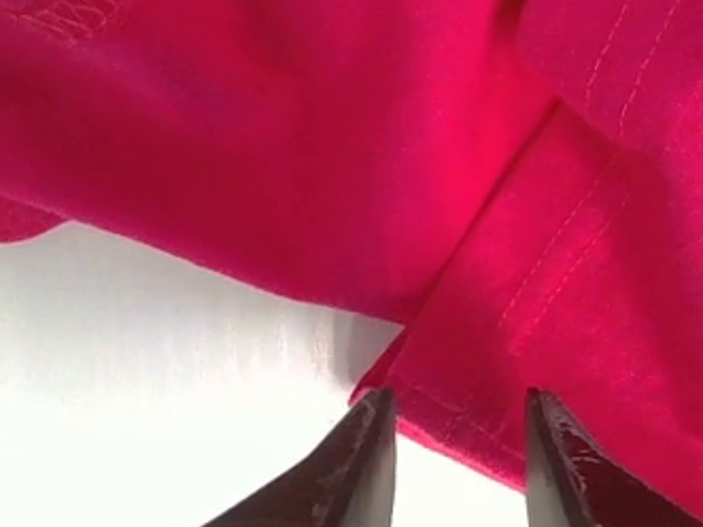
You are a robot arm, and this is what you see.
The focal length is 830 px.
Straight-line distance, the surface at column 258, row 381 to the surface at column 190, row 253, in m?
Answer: 0.039 metres
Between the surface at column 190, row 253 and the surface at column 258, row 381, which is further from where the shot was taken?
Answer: The surface at column 258, row 381
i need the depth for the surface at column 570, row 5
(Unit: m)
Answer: 0.124 metres
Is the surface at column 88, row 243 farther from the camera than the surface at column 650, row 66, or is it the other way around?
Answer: The surface at column 88, row 243
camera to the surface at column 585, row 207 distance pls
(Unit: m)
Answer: 0.137 metres
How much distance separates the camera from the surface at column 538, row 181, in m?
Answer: 0.138 metres
